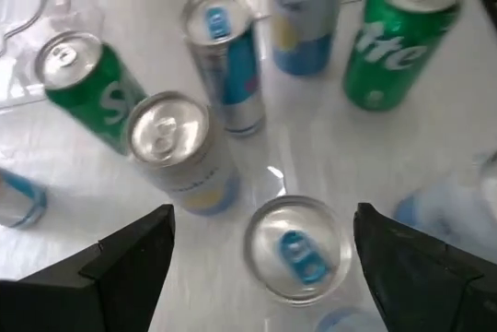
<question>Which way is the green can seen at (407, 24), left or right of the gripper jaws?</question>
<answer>Right</answer>
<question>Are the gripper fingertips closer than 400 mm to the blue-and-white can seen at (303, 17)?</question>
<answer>Yes</answer>
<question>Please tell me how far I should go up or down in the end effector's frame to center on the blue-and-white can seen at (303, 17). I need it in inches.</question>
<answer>Up 3.6 in</answer>
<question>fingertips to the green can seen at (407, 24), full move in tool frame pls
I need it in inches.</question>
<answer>Right 4.2 in, up 3.1 in, forward 5.2 in</answer>
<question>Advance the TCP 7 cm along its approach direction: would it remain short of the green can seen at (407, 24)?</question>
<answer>Yes</answer>
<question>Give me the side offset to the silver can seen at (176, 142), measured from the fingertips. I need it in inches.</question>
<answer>Left 1.9 in</answer>
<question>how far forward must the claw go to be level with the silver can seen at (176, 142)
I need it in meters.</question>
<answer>Around 0.082 m</answer>
